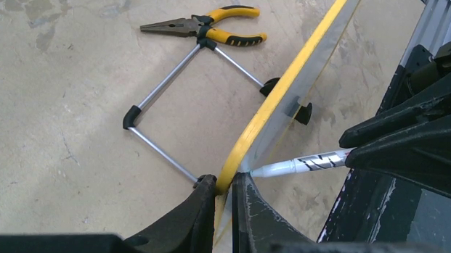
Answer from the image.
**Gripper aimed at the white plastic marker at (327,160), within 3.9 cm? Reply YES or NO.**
NO.

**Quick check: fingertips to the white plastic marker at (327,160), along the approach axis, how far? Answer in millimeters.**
32 mm.

